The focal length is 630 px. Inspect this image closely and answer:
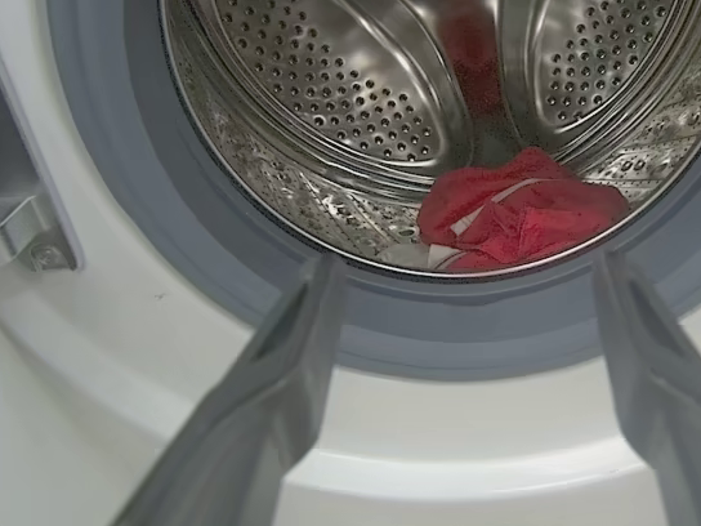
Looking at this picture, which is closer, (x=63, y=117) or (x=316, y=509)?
(x=63, y=117)

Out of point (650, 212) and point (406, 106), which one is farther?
point (406, 106)

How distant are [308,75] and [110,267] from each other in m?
0.400

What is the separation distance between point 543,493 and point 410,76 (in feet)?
1.425

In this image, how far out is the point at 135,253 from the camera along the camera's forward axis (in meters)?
0.335

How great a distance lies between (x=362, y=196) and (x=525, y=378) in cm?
39.3

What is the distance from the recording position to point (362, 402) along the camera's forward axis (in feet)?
1.253

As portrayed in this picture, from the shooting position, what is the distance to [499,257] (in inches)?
18.44

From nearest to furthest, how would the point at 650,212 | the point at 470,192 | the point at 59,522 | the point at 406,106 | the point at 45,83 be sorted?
the point at 45,83, the point at 650,212, the point at 59,522, the point at 470,192, the point at 406,106

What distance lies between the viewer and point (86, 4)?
26.4cm

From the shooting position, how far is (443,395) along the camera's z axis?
14.75 inches

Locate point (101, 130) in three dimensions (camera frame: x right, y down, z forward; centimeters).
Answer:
(-10.5, -5.7, 29.6)

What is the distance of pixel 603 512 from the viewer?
393 mm

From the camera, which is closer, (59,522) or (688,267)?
(688,267)

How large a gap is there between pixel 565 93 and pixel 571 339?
0.392 m

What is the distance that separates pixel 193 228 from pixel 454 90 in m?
0.410

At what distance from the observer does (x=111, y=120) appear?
0.293 metres

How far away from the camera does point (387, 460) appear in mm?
403

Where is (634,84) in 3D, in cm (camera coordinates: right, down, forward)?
(29.2, -18.6, 61.8)

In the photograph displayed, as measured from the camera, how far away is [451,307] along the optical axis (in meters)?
0.390

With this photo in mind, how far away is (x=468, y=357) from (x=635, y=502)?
0.505ft

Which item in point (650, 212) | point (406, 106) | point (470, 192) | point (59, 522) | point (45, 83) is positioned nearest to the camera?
point (45, 83)

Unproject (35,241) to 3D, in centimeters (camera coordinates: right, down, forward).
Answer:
(-14.4, -1.0, 32.8)
